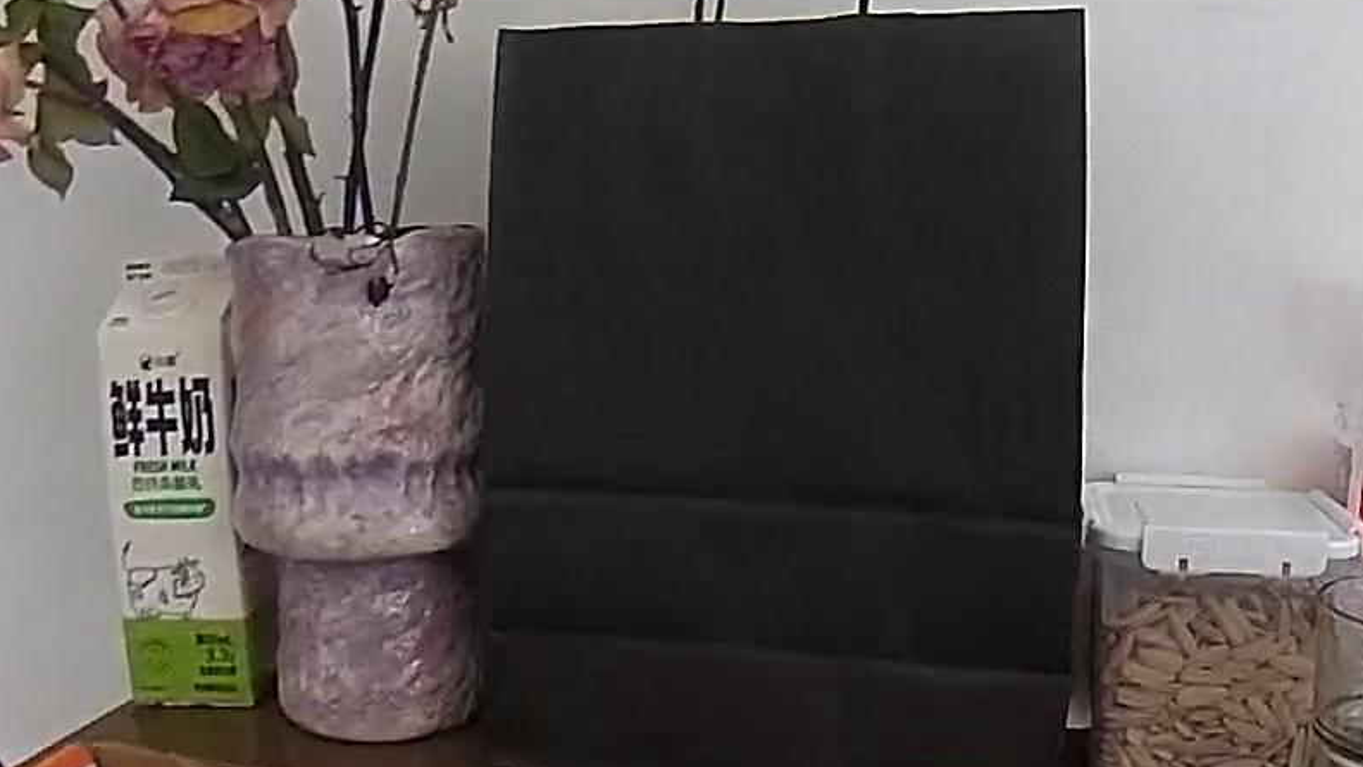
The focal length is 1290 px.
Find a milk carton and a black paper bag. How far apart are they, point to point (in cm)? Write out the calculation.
Milk carton: pixel (192, 588), depth ≈ 63.9 cm
Black paper bag: pixel (786, 269), depth ≈ 51.7 cm
Offset in the image plane ≈ 33.0 cm
Depth offset = 63.9 − 51.7 = 12.2 cm
Distance = √(offset in the image plane² + depth offset²) = √(33.0² + 12.2²) = 35.2 cm
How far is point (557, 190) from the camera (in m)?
0.537
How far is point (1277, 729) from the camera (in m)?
0.501
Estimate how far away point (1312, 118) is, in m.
0.539
